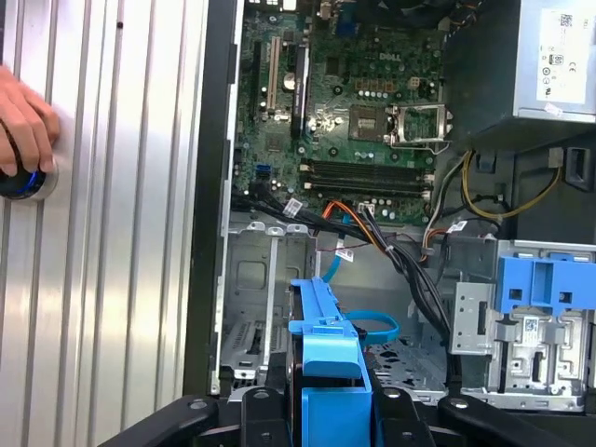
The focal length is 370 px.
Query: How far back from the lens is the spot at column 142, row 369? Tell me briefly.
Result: 45.7 centimeters.
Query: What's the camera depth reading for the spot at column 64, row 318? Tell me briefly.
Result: Roughly 45.1 centimeters from the viewpoint.
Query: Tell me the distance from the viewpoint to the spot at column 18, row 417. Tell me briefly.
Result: Depth: 44.8 centimeters.
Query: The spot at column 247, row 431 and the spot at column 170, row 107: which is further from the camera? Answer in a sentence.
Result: That's the spot at column 170, row 107.
